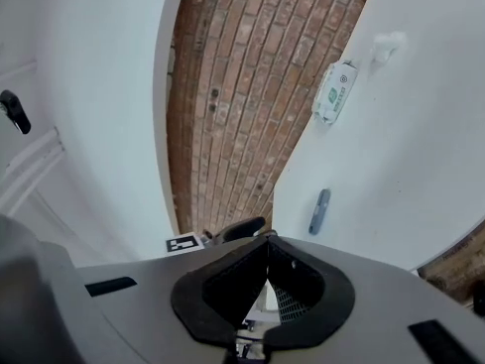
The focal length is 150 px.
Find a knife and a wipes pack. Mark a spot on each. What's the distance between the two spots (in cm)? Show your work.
Knife: at (319, 208), depth ≈ 31.1 cm
Wipes pack: at (336, 92), depth ≈ 34.3 cm
Difference in the image plane ≈ 28.8 cm
Depth difference = 34.3 - 31.1 = 3.2 cm
Distance = √(difference in the image plane² + depth difference²) = √(28.8² + 3.2²) = 29.0 cm
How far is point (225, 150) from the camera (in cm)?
77.5
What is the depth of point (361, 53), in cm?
32.1
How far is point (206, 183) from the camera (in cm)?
94.3
